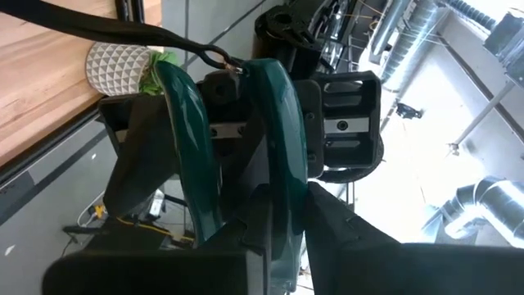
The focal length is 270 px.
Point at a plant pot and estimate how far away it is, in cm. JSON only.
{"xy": [117, 61], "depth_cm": 55.0}
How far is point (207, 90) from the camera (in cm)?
17.7
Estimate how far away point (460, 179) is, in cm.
302.6
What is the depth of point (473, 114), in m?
3.137
